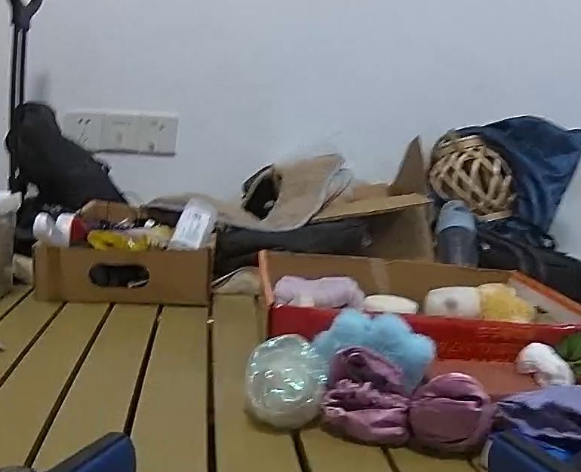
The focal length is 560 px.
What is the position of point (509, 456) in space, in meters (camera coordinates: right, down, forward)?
(0.050, 0.050, 0.115)

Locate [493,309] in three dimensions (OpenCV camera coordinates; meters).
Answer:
(0.234, 0.082, 0.616)

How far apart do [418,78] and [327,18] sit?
10.22 inches

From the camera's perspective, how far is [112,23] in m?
1.173

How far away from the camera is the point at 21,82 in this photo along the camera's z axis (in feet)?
3.141

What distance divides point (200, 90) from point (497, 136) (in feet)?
2.199

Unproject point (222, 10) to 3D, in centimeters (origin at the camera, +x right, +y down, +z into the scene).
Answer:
(-15.5, -51.7, 120.5)

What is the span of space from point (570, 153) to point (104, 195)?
991mm

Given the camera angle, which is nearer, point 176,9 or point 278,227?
point 278,227

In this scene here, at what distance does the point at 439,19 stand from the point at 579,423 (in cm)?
116.4

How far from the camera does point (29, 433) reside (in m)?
0.341

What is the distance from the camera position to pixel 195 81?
122.4cm

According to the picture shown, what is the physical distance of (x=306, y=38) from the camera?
1242mm

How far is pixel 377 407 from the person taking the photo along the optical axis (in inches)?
14.64

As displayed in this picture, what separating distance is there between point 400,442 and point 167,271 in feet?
1.223

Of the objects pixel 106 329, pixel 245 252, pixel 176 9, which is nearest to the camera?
pixel 106 329

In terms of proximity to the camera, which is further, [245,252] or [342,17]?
[342,17]

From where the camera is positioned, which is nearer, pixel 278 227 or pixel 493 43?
pixel 278 227

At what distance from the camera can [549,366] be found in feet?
1.384

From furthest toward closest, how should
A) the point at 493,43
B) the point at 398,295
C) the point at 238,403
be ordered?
the point at 493,43
the point at 398,295
the point at 238,403

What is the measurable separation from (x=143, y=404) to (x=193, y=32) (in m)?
0.998

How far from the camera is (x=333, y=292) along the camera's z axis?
63.1 cm

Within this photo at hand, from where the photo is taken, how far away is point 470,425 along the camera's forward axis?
34.7 centimetres
